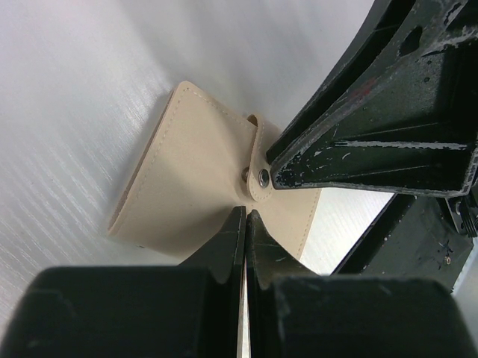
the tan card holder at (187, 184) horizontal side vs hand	Left
